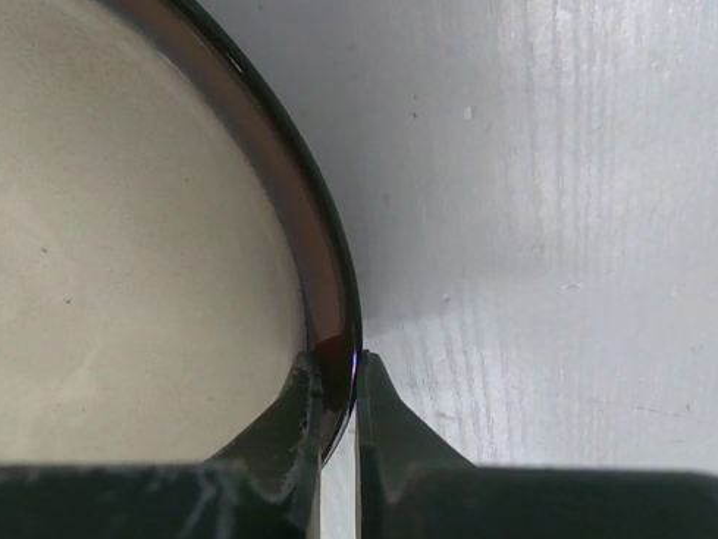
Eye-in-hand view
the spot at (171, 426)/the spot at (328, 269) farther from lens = spot at (171, 426)
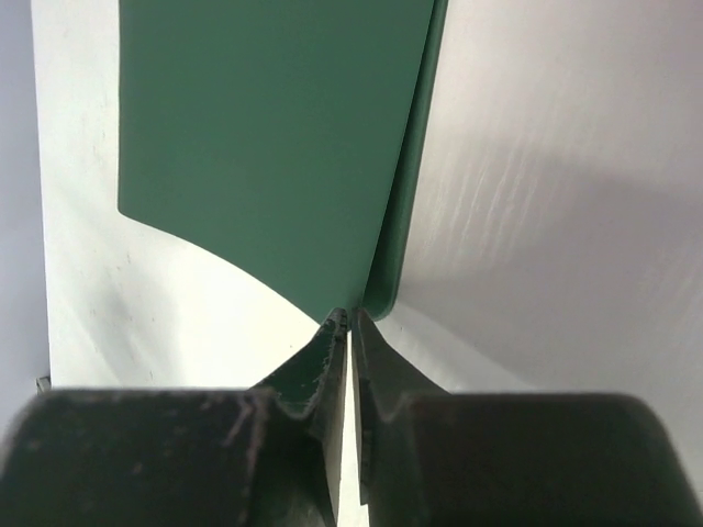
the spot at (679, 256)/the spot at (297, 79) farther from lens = spot at (297, 79)
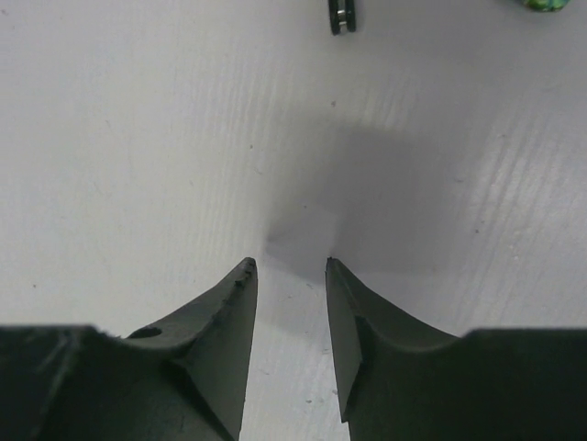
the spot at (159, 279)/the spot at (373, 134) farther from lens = spot at (159, 279)
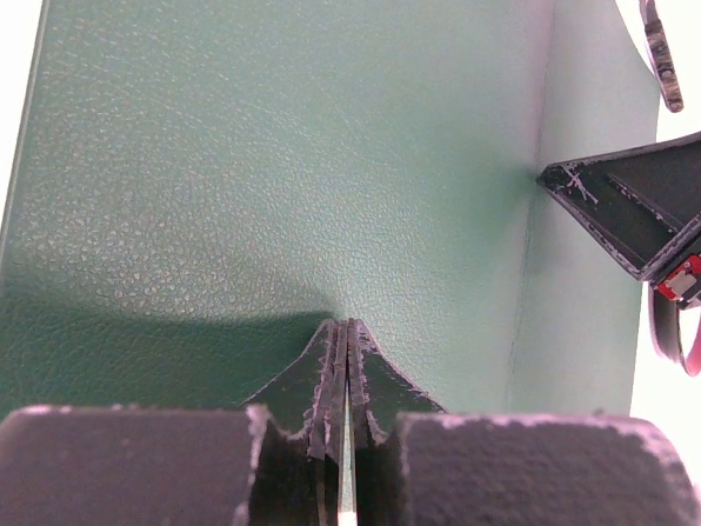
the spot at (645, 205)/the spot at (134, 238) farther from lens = spot at (645, 205)
